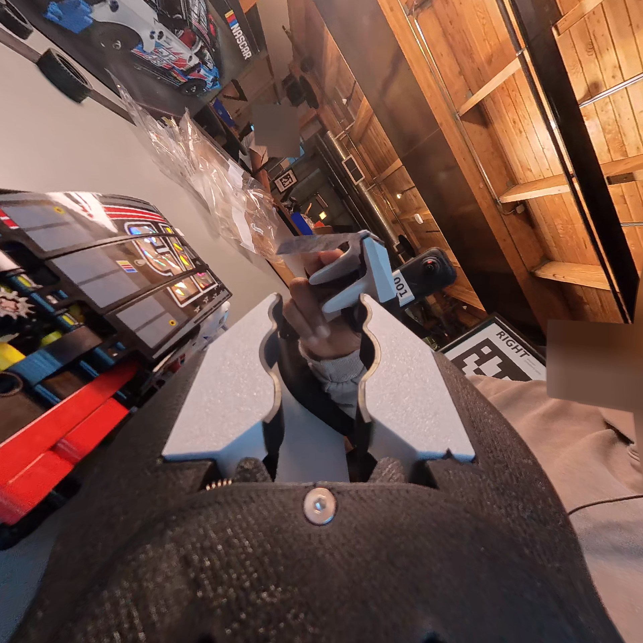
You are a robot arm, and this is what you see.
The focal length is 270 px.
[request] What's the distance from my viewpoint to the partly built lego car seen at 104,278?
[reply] about 4.1 in
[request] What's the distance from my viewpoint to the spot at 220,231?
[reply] about 19.1 in
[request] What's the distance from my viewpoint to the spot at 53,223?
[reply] about 3.9 in
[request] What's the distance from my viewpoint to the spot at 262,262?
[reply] about 25.6 in
